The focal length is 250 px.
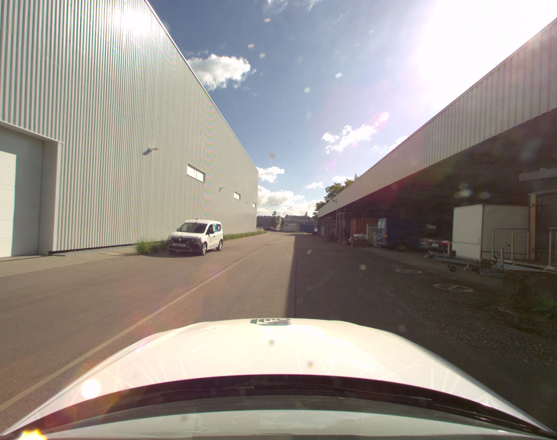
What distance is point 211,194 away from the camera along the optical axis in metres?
26.7

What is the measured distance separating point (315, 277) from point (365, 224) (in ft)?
60.2

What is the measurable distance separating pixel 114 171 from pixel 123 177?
705mm

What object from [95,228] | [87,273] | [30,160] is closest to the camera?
[87,273]

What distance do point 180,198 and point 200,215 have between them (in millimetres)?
4572

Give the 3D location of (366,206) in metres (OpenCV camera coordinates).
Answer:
(13.48, -2.05, 39.04)

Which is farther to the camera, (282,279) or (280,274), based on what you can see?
(280,274)

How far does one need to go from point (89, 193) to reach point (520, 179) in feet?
53.0

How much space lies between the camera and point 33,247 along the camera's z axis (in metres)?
9.05

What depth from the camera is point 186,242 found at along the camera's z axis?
11.6 m

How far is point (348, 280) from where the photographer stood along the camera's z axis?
733 centimetres

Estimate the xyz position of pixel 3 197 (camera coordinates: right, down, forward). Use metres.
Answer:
(-9.43, -0.74, 8.02)

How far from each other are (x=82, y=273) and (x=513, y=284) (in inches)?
396

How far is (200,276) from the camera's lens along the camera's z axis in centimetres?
742

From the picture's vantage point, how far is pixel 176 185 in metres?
18.8

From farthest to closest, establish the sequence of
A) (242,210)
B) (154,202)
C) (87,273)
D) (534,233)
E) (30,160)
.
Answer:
1. (242,210)
2. (154,202)
3. (30,160)
4. (534,233)
5. (87,273)

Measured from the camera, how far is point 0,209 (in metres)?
7.93

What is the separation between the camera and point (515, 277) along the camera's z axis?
15.1 ft

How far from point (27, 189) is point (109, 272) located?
533 centimetres

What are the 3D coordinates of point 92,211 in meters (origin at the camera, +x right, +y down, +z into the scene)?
(-8.61, -0.36, 11.00)

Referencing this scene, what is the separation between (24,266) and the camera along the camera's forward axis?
696 cm

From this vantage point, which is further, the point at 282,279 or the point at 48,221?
the point at 48,221

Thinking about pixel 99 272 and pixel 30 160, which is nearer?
pixel 99 272
